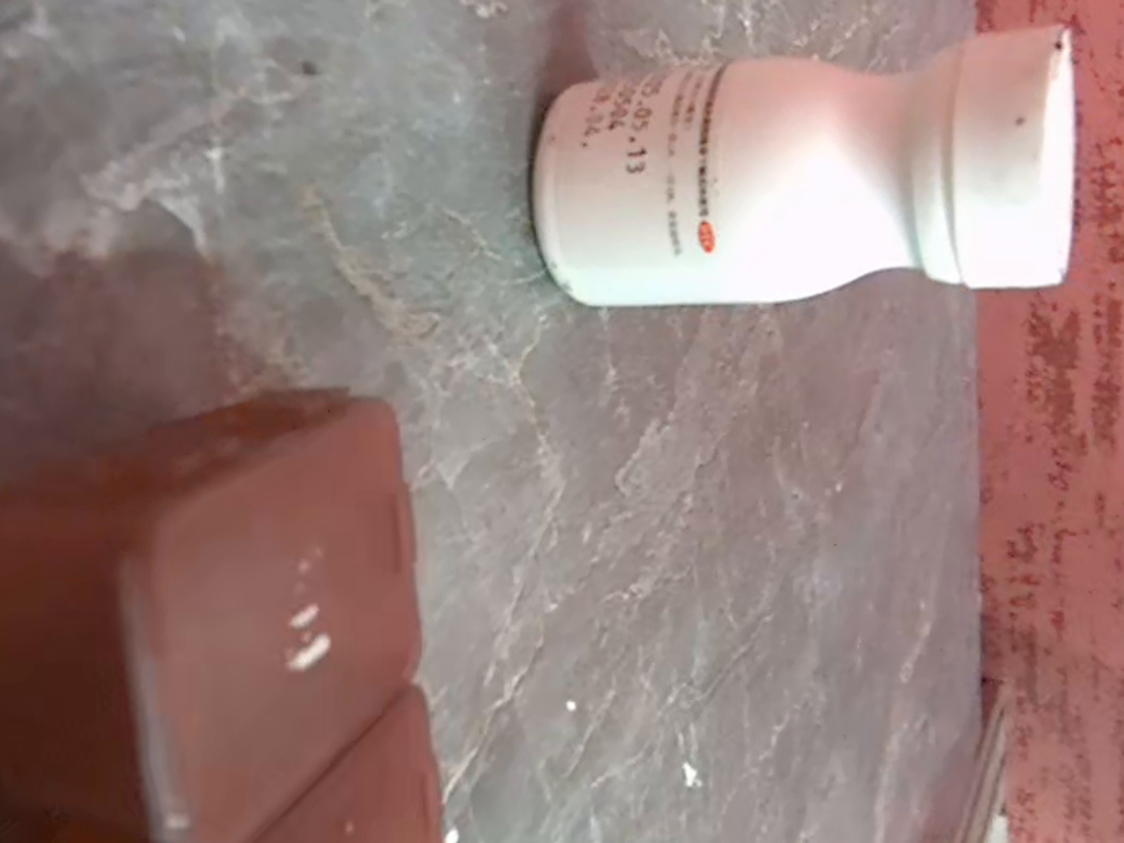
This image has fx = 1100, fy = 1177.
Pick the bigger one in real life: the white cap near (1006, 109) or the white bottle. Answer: white bottle
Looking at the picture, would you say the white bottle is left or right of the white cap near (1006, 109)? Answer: left
